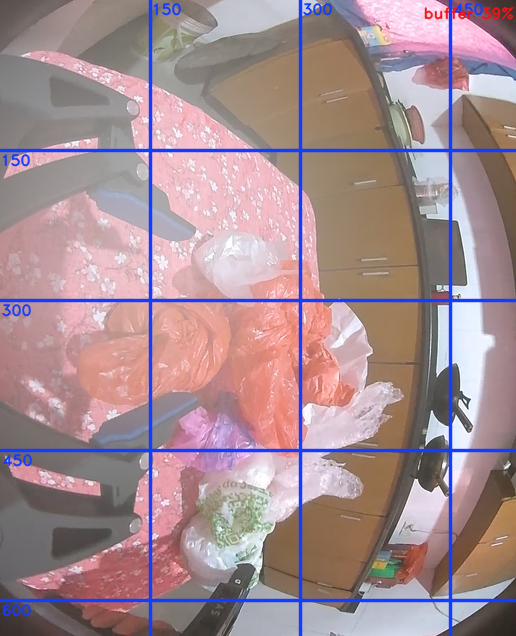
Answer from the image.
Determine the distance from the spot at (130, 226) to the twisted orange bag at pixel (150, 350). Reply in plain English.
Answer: The 3D distance between the spot at (130, 226) and the twisted orange bag at pixel (150, 350) comes to 9.6cm.
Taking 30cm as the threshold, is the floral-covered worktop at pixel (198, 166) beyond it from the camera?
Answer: no
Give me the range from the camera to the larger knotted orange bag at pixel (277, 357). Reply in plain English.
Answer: Relative to the camera, the larger knotted orange bag at pixel (277, 357) sits at a depth of 16.5cm.
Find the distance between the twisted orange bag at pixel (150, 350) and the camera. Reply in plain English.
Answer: The camera is separated from the twisted orange bag at pixel (150, 350) by 11.5cm.
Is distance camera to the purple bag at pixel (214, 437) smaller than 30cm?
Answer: yes
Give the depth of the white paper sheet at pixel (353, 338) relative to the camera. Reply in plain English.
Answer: Measured from the camera, the white paper sheet at pixel (353, 338) is 32.2cm away.
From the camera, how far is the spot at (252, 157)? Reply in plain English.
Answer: The z-distance from the camera to the spot at (252, 157) is 27.5cm.
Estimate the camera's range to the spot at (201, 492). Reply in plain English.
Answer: The range from the camera to the spot at (201, 492) is 17.3cm.
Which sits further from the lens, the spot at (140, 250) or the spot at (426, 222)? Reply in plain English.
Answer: Of the spot at (426, 222) and the spot at (140, 250), the one farther from the camera is the spot at (426, 222).
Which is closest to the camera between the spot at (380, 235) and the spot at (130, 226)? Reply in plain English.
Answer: In the comparison between the spot at (380, 235) and the spot at (130, 226), the closer to the camera is the spot at (130, 226).
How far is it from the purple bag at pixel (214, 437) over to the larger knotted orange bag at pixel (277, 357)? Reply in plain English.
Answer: The purple bag at pixel (214, 437) and the larger knotted orange bag at pixel (277, 357) are 7.2cm apart.
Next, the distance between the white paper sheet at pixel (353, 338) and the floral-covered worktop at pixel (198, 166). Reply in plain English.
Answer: The white paper sheet at pixel (353, 338) and the floral-covered worktop at pixel (198, 166) are 28.6cm apart.
